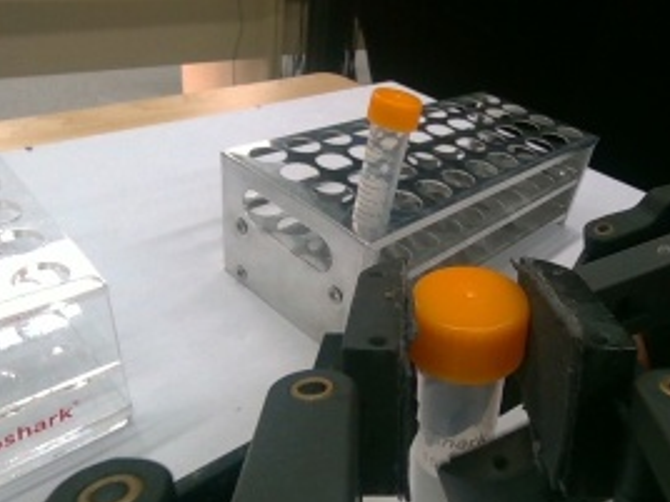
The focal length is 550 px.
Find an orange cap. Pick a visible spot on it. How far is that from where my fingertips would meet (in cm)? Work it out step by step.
Where the fingertips would meet: at (455, 306), depth ≈ 11.2 cm
Orange cap: at (471, 303), depth ≈ 8.6 cm
Forward = object depth − fingertip depth = 8.6 − 11.2 = -2.6 cm
Right of the fingertips ≈ 0.0 cm
Down from the fingertips ≈ -0.1 cm
Straight-line distance = √(forward² + right² + down²) = √((-2.6)² + 0.0² + (-0.1)²) = 2.6 cm
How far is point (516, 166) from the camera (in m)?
0.321
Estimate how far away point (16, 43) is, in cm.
127.4
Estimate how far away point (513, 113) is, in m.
0.394
